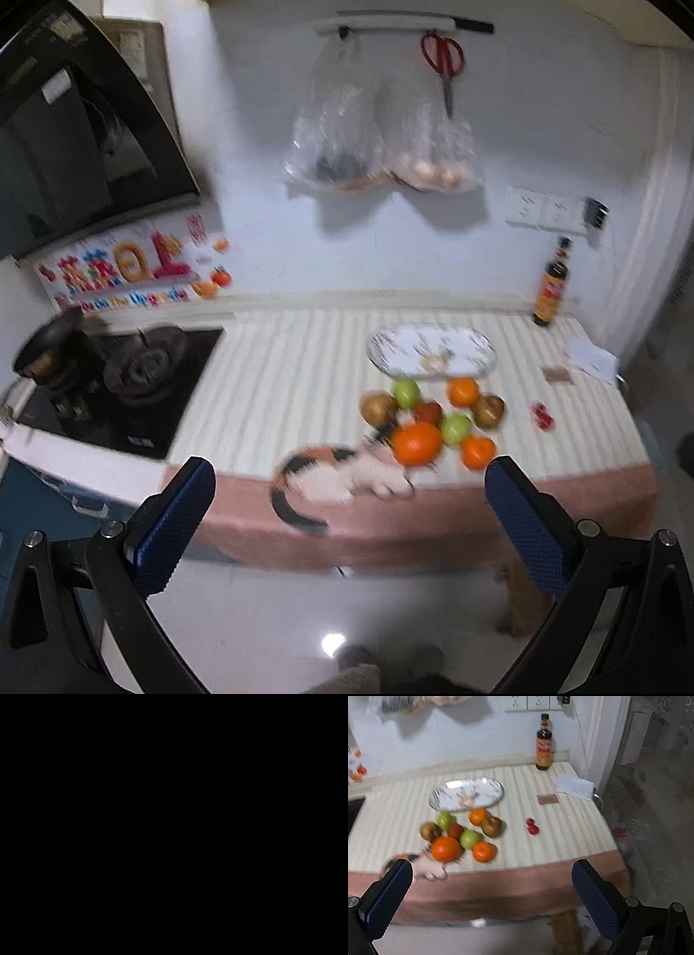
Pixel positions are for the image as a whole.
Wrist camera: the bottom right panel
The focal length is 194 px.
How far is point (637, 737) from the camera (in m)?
0.491
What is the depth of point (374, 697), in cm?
44.8
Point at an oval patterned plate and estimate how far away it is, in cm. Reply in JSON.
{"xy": [465, 793], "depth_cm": 73.6}
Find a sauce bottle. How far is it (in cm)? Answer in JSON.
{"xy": [543, 743], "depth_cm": 70.7}
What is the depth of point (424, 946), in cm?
96.0
